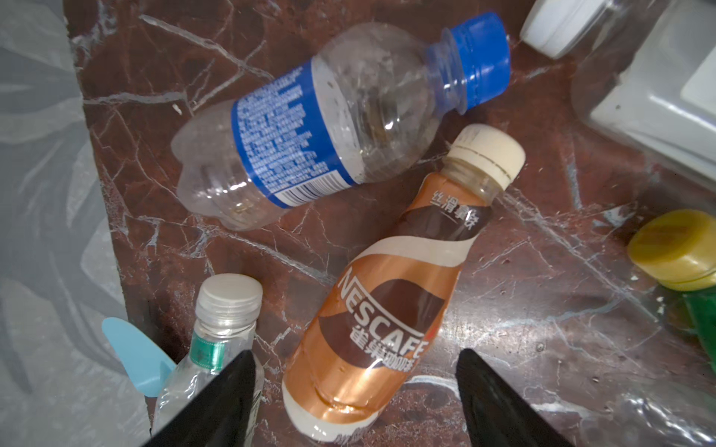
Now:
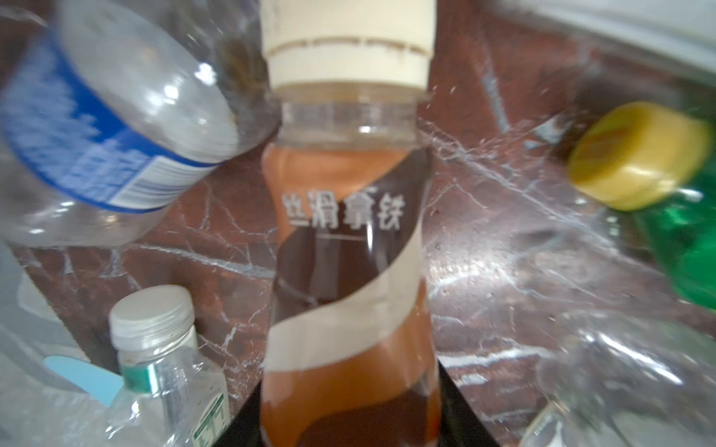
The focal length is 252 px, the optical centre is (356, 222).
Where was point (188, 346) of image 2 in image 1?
[249, 335]
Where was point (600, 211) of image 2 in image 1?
[651, 290]
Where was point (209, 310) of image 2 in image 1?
[271, 306]
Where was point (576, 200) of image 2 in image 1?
[631, 276]
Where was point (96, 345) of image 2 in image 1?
[144, 318]
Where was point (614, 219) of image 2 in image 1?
[662, 299]
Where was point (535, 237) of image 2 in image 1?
[591, 300]
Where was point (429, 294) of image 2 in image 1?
[486, 332]
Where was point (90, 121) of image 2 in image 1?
[307, 136]
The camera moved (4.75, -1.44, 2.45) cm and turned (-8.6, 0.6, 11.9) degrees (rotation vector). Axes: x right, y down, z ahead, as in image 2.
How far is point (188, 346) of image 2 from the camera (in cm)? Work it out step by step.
In image 1: (249, 335)
Lens distortion: small, but non-square pixels can throw off triangulation
Estimated depth ≈ 16.7 cm
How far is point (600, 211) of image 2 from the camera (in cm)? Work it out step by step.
In image 1: (651, 290)
Lens distortion: small
Corrected for the turn = (651, 290) rotated by (8.6, -0.6, -11.9) degrees = (645, 191)
Shift in x = 645 - 600 = 45 px
Pixels from centre = 645 - 356 = 289 px
Depth = (focal length * move right - pixels from centre * move ahead) / shift = (252 * 4.75 - 289 * 2.45) / 45 = (1197 - 708.05) / 45 = 488.95 / 45 = 10.9 cm
